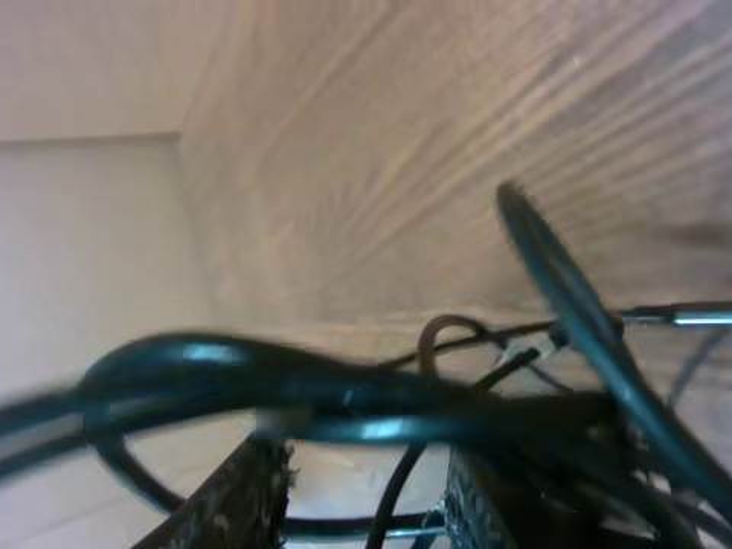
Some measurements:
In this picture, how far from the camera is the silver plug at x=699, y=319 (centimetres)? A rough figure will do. approx. 21 cm
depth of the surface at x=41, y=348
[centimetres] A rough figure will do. approx. 82 cm
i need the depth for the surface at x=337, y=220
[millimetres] approx. 464 mm
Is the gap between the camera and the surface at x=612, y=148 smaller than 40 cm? yes
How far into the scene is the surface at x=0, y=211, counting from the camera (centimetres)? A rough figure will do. approx. 82 cm
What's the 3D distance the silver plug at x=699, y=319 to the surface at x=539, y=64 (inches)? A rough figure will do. approx. 6 in
